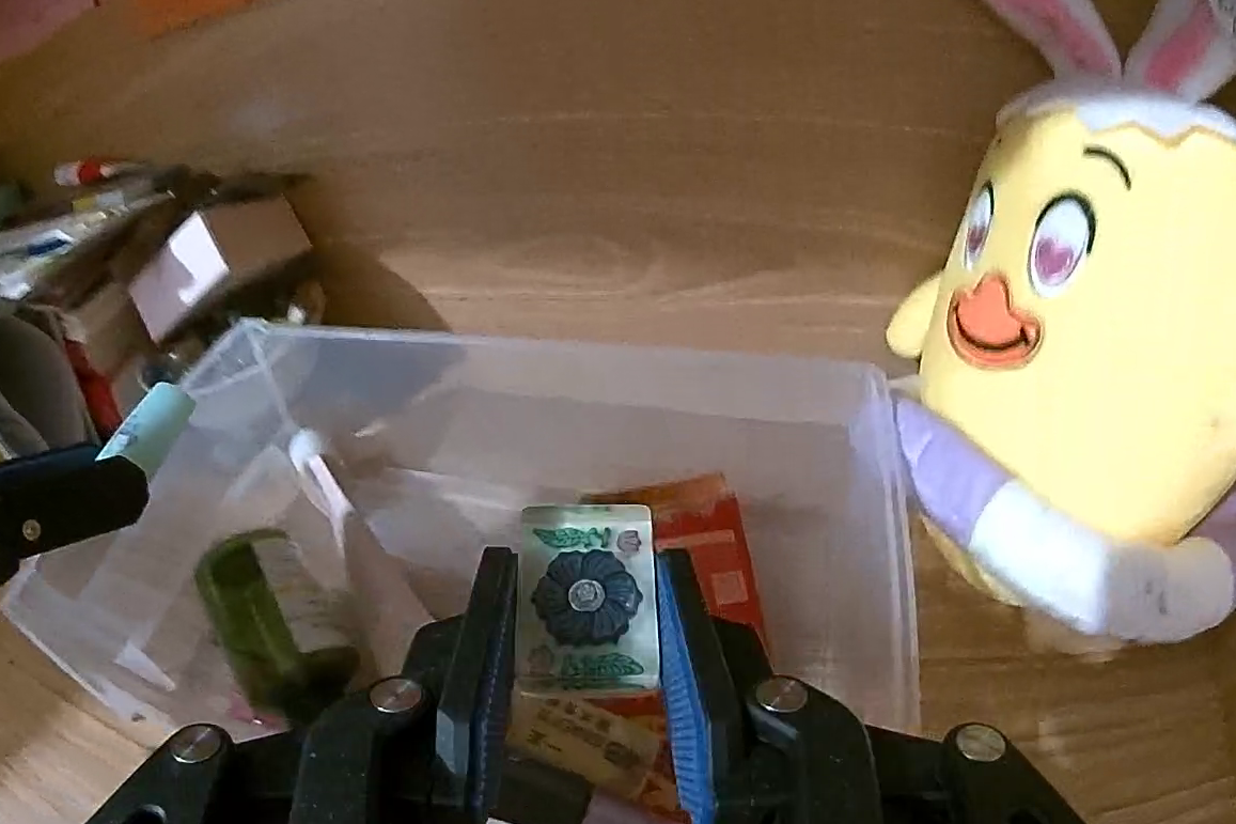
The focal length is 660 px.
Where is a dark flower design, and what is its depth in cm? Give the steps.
Position in the image: (588, 597)
Edge pixels: (550, 634), (621, 563)
Apparent span = √((621 − 550)² + (634 − 563)²) = 100 px
Physical span ≈ 1.8 cm
Depth = focal length × physical span / apparent span = 660 × 1.8 / 100 = 11.9 cm
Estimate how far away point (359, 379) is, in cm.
26.0
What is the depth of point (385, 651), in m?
0.20
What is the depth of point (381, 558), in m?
0.23
